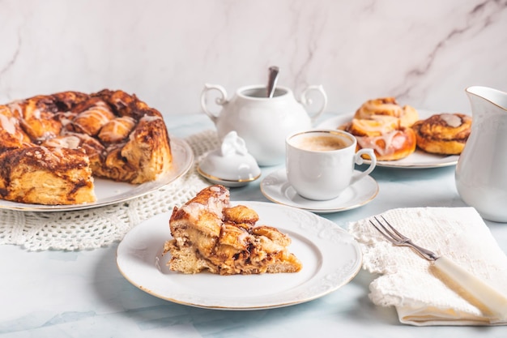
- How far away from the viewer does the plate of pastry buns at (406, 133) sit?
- 98.2 cm.
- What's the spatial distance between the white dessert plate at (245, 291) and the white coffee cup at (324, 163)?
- 19.5 cm.
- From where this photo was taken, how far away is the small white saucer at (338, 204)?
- 87.9 cm.
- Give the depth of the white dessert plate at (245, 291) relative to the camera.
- 73.0 cm.
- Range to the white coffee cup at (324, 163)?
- 87.5 cm.
